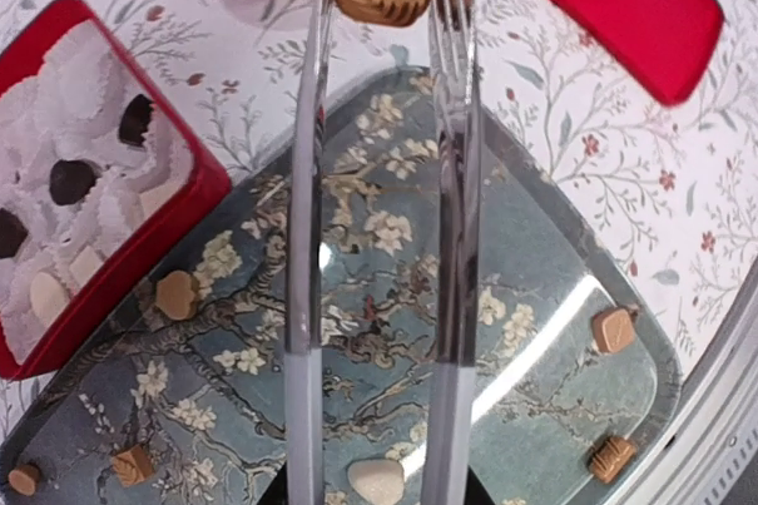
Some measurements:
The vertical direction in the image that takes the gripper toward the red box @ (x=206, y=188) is up.
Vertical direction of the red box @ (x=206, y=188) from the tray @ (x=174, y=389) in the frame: up
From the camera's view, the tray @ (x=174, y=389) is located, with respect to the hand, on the left.
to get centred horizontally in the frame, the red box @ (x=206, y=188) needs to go right.
